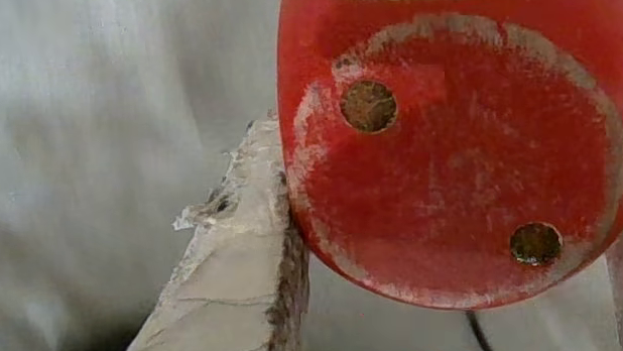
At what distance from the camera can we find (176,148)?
0.372m

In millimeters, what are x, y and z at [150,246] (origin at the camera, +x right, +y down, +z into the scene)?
(-102, 46, 439)

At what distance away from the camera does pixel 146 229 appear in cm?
42.8

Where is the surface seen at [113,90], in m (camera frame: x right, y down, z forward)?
(-0.100, -0.044, 0.351)

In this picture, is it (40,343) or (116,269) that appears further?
(40,343)

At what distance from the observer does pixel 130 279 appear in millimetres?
470

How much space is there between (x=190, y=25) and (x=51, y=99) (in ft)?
0.322

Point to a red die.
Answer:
(458, 111)

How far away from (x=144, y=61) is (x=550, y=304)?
285 millimetres

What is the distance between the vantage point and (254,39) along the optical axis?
0.313 metres

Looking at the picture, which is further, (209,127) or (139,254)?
(139,254)

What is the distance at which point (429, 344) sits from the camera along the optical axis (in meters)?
0.465

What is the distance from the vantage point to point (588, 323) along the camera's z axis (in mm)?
417

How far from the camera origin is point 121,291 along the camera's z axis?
1.581ft

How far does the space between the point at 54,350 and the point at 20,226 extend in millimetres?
155

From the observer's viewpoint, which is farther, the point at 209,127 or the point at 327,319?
the point at 327,319

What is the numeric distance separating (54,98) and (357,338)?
25.6cm

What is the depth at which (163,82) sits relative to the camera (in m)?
0.341
